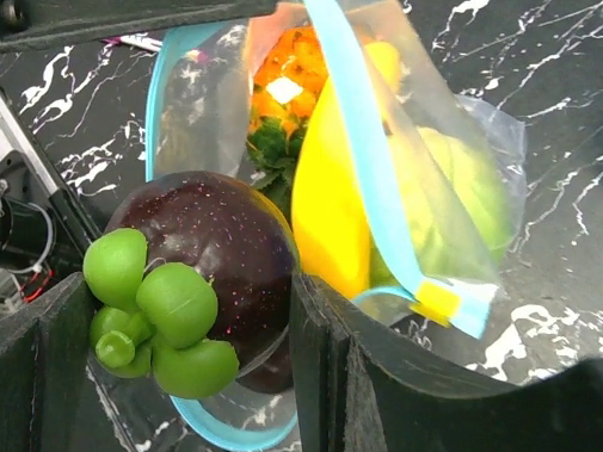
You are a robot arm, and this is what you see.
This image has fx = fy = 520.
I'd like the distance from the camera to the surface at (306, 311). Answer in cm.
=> 11.7 cm
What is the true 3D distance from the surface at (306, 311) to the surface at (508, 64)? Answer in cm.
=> 33.5 cm
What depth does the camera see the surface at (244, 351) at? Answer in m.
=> 0.137 m
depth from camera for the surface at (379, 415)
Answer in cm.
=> 7.2 cm
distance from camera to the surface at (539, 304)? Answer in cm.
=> 35.1 cm
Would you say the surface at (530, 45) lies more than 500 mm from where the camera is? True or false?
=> false
